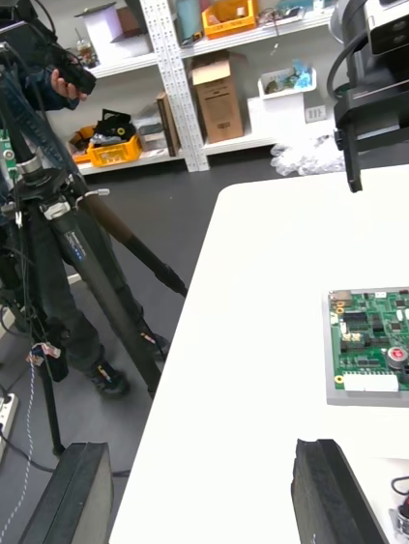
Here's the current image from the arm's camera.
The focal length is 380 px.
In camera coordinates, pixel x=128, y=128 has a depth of 2.66 m.
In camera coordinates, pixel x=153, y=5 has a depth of 2.07 m.
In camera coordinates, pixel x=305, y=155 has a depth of 2.22 m.
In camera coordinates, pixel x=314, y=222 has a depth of 0.86 m.
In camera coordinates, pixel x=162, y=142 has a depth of 2.65 m.
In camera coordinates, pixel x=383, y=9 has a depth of 0.29 m.
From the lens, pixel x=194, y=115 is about 2.40 m away.
